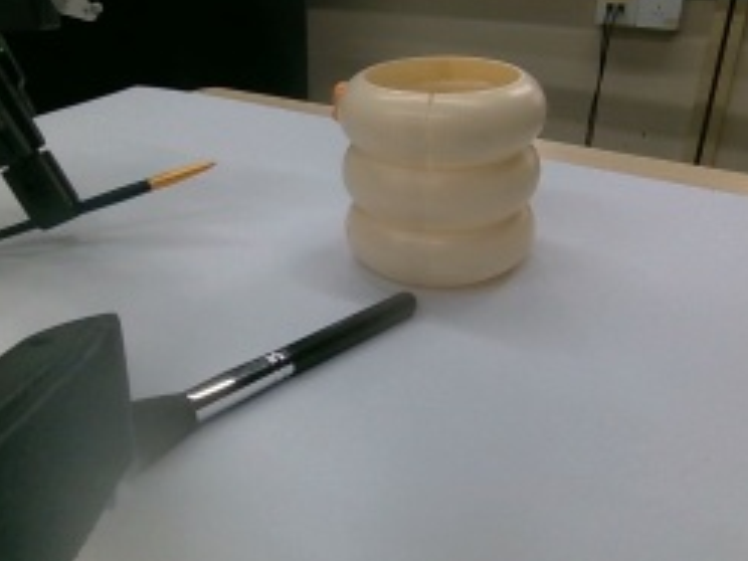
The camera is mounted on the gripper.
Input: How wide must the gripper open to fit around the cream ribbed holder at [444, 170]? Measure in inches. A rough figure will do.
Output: ~4 in
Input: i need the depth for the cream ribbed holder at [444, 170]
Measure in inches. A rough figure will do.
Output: ~12 in
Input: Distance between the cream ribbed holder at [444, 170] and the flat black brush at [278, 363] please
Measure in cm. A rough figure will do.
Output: ~11 cm
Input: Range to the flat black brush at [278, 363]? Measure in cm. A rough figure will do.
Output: ~27 cm
